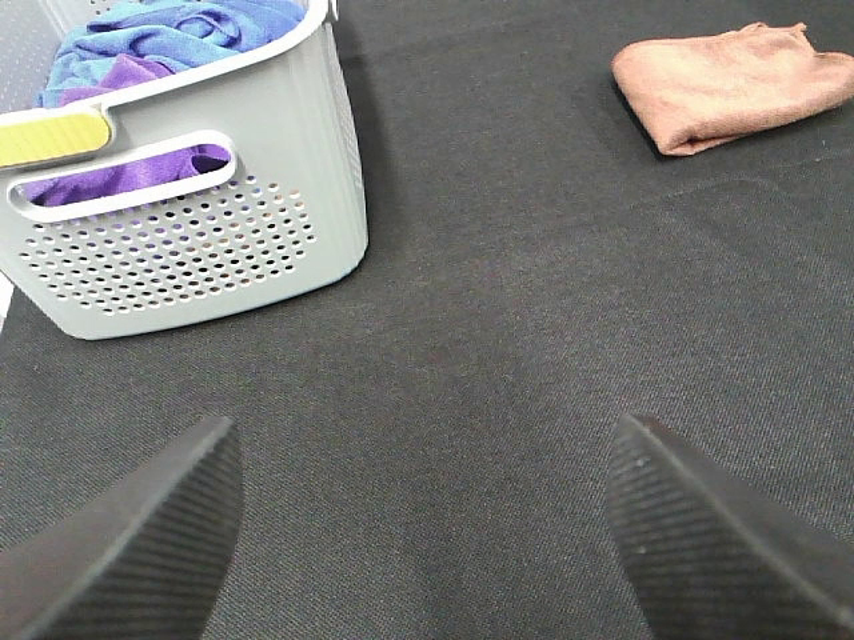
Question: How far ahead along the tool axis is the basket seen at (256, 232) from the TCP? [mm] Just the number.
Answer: 294

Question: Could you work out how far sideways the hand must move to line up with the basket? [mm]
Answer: left by 100

